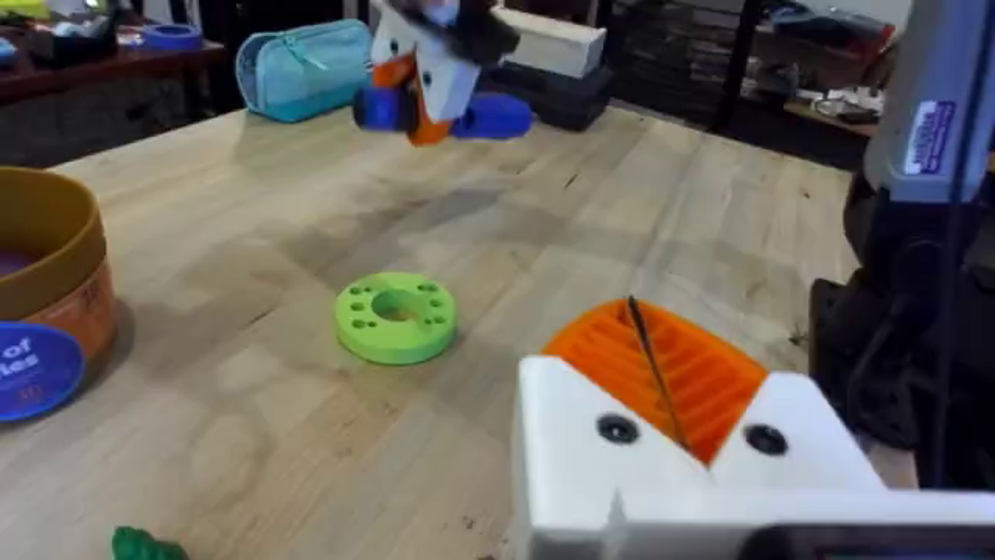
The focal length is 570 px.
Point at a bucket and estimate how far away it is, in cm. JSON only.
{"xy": [56, 293], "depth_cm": 29.7}
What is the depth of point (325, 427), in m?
0.351
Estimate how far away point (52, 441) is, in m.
0.318
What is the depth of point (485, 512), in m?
0.317
